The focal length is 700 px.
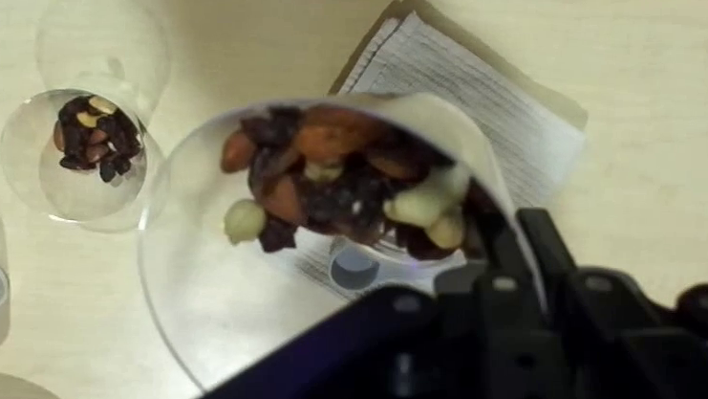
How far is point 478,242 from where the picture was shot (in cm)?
15.2

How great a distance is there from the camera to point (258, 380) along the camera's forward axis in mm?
102

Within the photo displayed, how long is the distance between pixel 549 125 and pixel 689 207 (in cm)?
15.2

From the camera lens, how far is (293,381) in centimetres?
10.1

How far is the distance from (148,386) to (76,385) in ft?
0.184

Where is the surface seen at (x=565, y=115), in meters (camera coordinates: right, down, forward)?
(0.166, -0.066, 0.541)

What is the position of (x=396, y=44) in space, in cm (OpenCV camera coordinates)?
(3.1, -11.1, 50.2)

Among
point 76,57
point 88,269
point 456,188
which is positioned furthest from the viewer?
point 88,269

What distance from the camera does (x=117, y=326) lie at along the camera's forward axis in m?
0.570

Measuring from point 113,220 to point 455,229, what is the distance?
43.0 cm

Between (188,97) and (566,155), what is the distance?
0.949 ft

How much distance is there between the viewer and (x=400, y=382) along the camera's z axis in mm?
121

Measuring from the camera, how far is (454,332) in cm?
12.1

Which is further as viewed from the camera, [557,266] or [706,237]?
[706,237]

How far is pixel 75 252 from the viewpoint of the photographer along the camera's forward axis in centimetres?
54.8

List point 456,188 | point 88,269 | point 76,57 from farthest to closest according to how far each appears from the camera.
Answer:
point 88,269, point 76,57, point 456,188

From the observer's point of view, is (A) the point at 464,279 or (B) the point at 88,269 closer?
(A) the point at 464,279

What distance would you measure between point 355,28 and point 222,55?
0.098 metres

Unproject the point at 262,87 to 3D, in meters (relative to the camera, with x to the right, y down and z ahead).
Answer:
(-0.067, -0.082, 0.518)

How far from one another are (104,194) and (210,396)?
18.41 inches

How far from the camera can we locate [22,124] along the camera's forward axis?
0.514m

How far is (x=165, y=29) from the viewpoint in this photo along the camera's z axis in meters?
0.500

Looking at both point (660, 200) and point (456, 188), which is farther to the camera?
point (660, 200)
